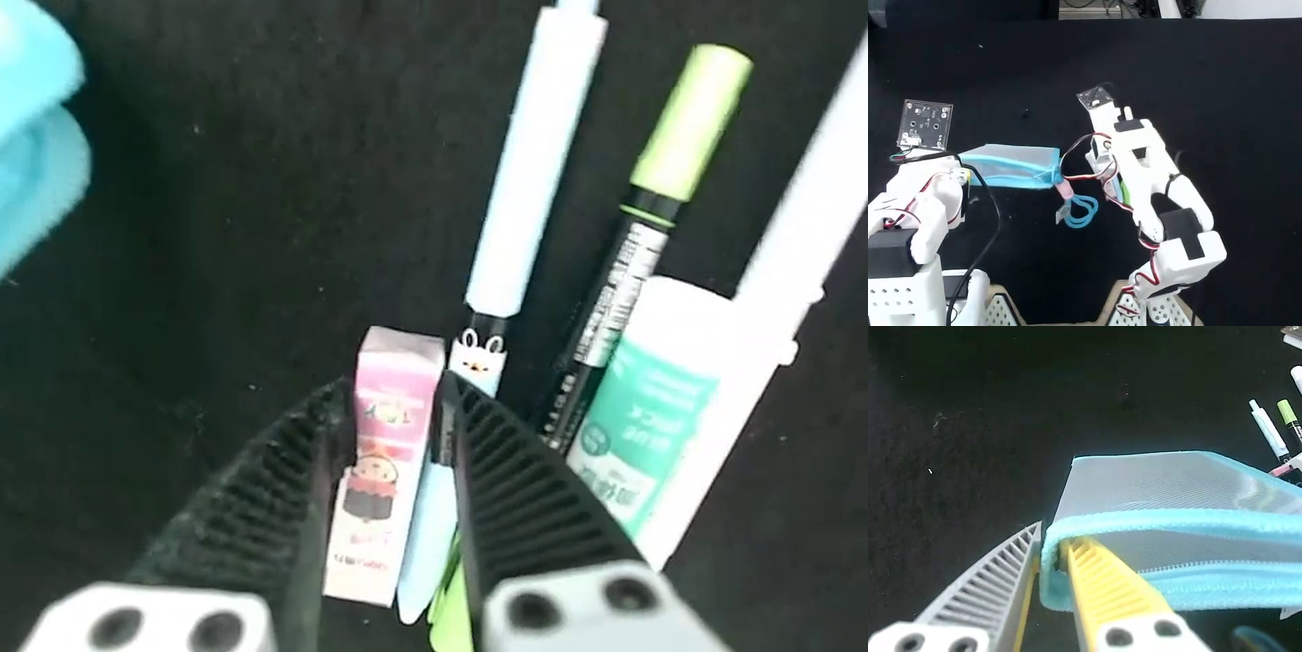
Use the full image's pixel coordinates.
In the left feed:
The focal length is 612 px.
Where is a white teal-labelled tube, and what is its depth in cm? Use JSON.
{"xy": [648, 409], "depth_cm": 12.0}
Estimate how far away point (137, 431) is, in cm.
14.1
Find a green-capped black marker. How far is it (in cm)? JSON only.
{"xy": [651, 233], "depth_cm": 11.9}
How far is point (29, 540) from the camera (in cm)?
15.2
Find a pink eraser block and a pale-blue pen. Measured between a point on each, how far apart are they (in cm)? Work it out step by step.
Pink eraser block: at (383, 462), depth: about 13.2 cm
Pale-blue pen: at (532, 177), depth: about 11.6 cm
Offset across the image: about 6.4 cm
Depth offset = 13.2 - 11.6 = 1.6 cm
Total distance = sqrt(offset across the image^2 + depth offset^2) = sqrt(6.4^2 + 1.6^2) = 6.6 cm
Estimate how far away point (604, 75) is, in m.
0.113
